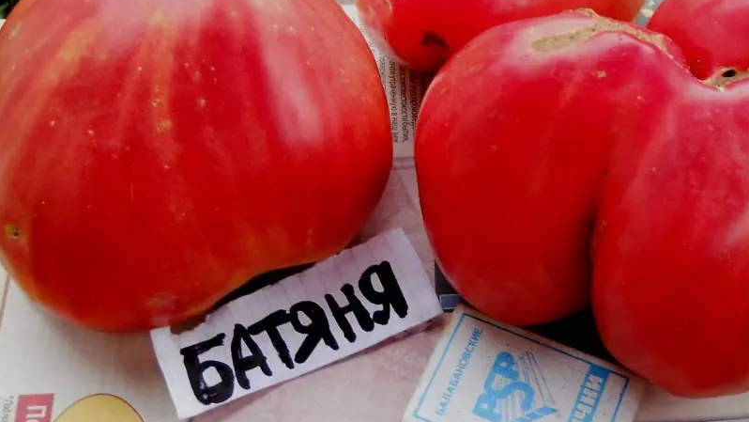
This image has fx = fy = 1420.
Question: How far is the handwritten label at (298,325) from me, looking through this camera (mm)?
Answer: Close to 427 mm.

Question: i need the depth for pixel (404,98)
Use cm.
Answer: The depth is 48.5 cm.

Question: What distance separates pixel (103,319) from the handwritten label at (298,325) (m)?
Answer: That's roughly 0.060 m.

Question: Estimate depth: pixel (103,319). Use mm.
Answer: Its depth is about 397 mm.

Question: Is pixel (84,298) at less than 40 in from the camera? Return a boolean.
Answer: true

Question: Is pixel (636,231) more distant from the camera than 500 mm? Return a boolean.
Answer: false

